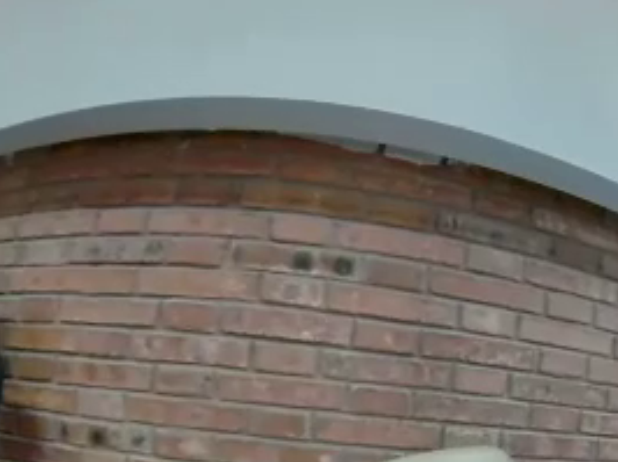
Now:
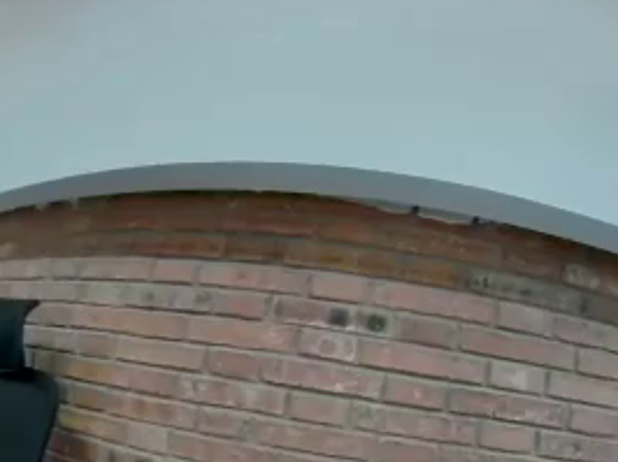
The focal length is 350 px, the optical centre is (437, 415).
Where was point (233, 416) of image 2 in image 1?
[193, 372]
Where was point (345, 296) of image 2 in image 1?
[308, 238]
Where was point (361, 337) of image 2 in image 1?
[327, 281]
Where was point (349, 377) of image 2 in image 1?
[317, 323]
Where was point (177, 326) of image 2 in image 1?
[127, 279]
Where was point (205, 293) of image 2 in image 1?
[156, 242]
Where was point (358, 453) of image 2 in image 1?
[330, 403]
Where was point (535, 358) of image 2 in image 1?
[506, 301]
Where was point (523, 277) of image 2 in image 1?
[492, 219]
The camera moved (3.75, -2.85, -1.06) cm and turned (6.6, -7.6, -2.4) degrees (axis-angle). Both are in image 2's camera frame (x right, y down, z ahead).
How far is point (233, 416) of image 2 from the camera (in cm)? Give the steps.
Match in image 1: (193, 372)
Lens distortion: too large to triangulate
Depth by eye ≈ 62.8 cm
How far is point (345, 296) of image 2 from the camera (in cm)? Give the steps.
Match in image 1: (308, 238)
Lens distortion: too large to triangulate
Depth by eye ≈ 63.9 cm
